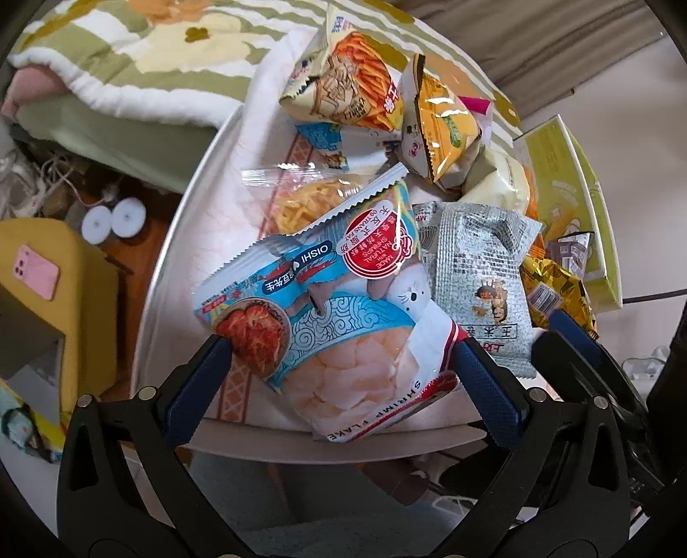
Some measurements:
How far away from the viewer does the spot at pixel (335, 236) sit? A rough figure will do.
Answer:
~10 cm
Where along the depth axis is the shrimp flake bag at (344, 344), counting from the camera? A rough figure will do.
Answer:
~9 cm
From where this photo was taken, how far away is the bench at (180, 241)? A rough figure will do.
Answer:
~12 cm
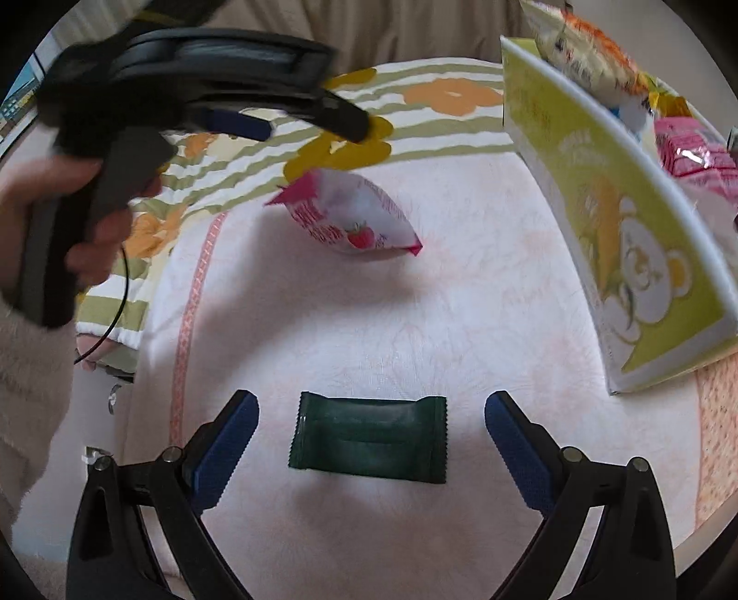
How far away from the viewer does the cloth at (461, 323) sit? A rough figure will do.
Answer:
~18 cm
Where along the depth axis is the spot at pixel (435, 510), counting from the camera? A rough figure will do.
Answer:
~14 cm
From where this photo was taken, how far away is the spot at pixel (334, 298)? A rough figure will do.
Answer:
~21 cm
